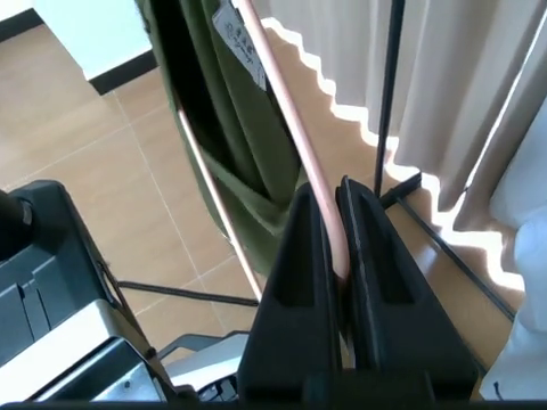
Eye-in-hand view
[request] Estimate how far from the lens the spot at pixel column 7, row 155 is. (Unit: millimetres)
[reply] Its depth is about 1768 millimetres.
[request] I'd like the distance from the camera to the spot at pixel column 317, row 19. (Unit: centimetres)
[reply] Somewhere near 112.4 centimetres.
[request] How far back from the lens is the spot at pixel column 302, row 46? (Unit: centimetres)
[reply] Roughly 134.8 centimetres.
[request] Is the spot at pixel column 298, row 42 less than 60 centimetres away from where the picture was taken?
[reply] no
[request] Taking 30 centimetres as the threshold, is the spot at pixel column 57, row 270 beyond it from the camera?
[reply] yes
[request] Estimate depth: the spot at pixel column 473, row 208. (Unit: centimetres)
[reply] Somewhere near 98.9 centimetres.
